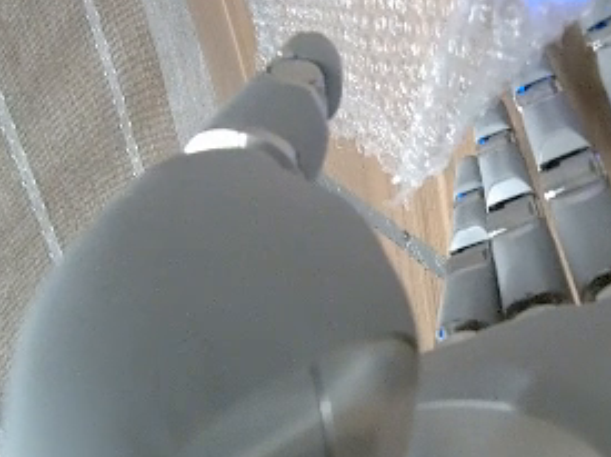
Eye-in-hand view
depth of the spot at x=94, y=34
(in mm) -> 656 mm from the camera.
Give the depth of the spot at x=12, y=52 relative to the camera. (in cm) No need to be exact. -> Approximately 64 cm.
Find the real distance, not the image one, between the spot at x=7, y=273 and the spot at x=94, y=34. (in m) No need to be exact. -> About 0.28 m.
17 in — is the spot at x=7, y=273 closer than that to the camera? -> No
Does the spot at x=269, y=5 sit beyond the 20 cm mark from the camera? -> Yes
